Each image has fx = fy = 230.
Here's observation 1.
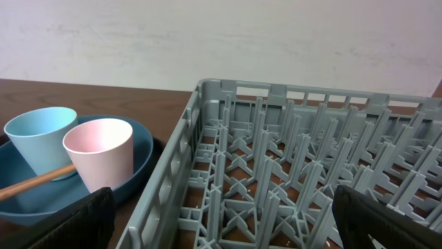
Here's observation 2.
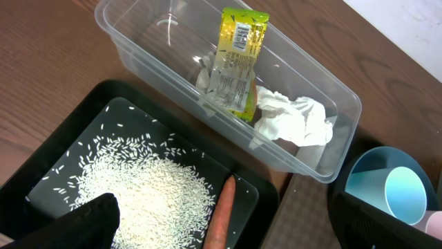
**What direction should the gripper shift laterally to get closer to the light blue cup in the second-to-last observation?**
Left

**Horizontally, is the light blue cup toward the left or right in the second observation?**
Right

